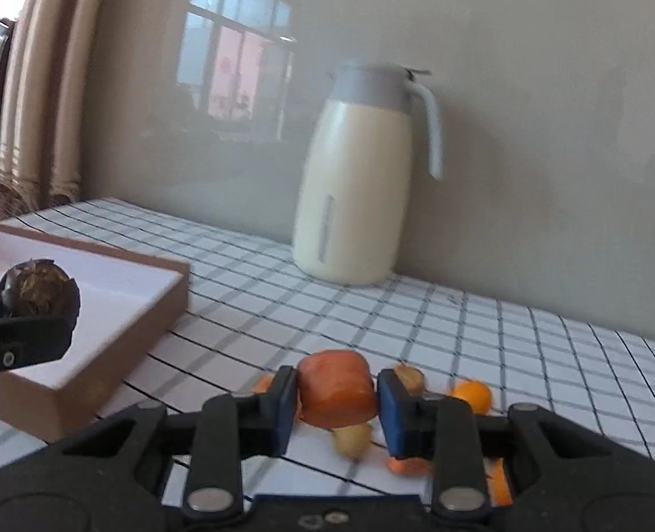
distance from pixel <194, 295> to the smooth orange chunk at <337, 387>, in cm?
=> 33.8 cm
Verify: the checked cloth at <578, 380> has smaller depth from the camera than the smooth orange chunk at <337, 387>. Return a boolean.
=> False
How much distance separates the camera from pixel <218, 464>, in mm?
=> 67 mm
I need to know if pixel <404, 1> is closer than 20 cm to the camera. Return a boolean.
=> False
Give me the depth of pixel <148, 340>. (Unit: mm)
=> 312 mm
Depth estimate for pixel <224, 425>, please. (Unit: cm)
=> 8.2 cm
